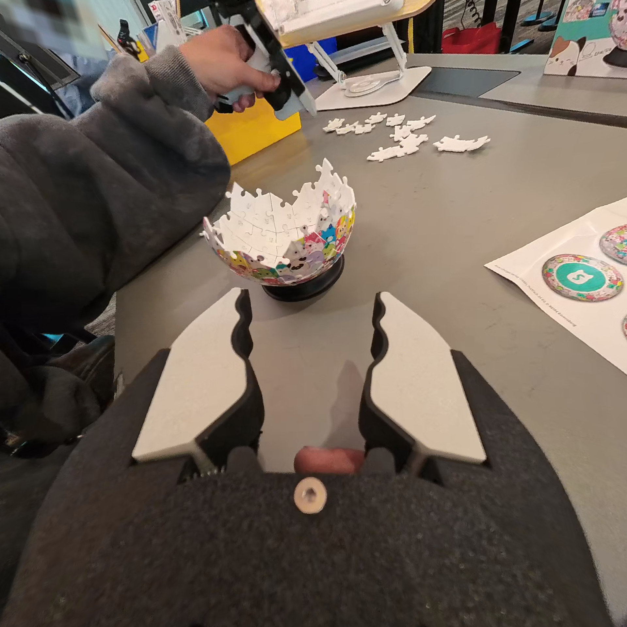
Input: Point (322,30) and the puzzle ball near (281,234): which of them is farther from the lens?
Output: point (322,30)
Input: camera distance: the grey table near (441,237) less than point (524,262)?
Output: no
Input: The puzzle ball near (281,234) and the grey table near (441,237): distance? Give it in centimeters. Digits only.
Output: 16.3
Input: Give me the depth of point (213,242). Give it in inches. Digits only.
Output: 7.8
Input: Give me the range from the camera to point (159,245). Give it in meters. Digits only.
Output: 0.363
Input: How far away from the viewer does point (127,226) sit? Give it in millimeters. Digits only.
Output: 333
